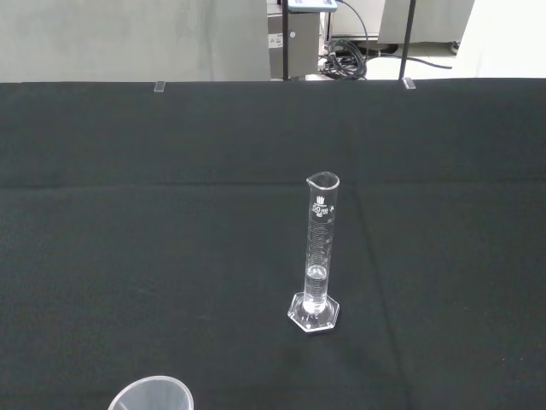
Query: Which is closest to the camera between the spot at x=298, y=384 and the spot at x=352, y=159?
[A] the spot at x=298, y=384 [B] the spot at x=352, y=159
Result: [A]
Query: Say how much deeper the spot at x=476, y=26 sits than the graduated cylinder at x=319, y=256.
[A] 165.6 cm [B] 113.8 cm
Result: [B]
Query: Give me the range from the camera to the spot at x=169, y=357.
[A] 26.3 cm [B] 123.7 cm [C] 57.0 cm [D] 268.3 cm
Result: [C]
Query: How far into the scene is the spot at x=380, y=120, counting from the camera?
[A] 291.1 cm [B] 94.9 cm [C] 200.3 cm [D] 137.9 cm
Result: [B]
